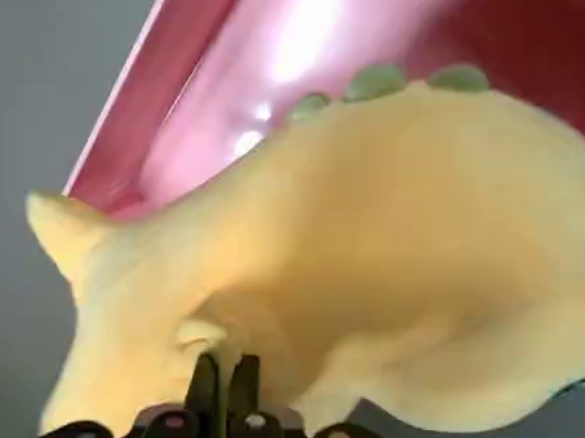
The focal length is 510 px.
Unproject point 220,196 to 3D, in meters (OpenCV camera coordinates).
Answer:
(-0.022, -0.007, 0.155)

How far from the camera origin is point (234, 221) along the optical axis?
0.484ft

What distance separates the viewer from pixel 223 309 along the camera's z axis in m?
0.142

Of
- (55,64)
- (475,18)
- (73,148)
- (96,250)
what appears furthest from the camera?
(73,148)

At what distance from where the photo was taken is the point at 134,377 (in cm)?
15.3

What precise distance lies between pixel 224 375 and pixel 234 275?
0.093 ft

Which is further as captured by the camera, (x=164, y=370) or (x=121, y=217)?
(x=121, y=217)

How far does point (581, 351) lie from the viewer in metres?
0.129

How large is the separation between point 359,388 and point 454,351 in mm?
28

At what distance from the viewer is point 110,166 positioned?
1.202ft

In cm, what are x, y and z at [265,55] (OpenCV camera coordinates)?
(-2.0, -11.9, 36.7)

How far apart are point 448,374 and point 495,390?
0.012 metres

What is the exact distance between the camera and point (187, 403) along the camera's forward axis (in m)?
0.121

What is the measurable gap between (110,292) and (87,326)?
0.016 meters

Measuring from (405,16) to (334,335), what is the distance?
260 millimetres

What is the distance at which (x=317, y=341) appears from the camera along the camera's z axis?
0.477ft

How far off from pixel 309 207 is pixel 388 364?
49 millimetres

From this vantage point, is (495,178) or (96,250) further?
(96,250)

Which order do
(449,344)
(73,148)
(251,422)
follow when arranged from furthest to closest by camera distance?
(73,148) > (449,344) > (251,422)

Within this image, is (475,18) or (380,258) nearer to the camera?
(380,258)

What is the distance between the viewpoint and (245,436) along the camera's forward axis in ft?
0.341

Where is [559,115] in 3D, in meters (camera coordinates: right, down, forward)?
(0.174, -0.068, 0.342)

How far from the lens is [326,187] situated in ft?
0.484
